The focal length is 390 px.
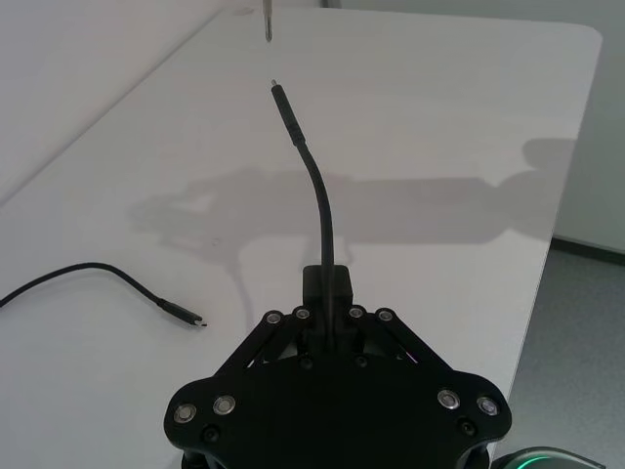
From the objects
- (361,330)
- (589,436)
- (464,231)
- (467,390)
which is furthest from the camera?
(589,436)

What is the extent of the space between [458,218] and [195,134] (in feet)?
0.968

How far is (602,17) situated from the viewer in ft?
2.325

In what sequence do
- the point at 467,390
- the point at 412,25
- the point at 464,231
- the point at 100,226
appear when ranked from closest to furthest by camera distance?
1. the point at 467,390
2. the point at 464,231
3. the point at 100,226
4. the point at 412,25

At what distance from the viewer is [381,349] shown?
13.8 centimetres

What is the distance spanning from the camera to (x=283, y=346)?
137 mm

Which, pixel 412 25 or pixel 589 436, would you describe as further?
pixel 589 436

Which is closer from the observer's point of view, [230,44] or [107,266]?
[107,266]

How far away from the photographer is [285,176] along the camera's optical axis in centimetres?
36.9

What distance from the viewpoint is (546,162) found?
339 millimetres

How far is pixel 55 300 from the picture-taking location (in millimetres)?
316

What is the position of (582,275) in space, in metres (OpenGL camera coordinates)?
(0.833, -0.119, -1.170)

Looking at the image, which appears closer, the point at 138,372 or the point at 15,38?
the point at 138,372

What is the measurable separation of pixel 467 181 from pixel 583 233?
1.033 meters

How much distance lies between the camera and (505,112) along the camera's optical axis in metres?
0.386

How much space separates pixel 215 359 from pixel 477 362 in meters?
0.175

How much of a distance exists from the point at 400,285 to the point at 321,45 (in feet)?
1.235

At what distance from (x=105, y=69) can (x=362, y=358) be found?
1.784ft

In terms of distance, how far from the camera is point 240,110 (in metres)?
0.449

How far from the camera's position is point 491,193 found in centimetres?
32.6

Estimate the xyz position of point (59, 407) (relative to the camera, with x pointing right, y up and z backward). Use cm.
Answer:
(-17.2, -11.7, -25.8)

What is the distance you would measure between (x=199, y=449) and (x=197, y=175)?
0.328 meters

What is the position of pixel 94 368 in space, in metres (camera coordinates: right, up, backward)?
(-0.156, -0.095, -0.273)
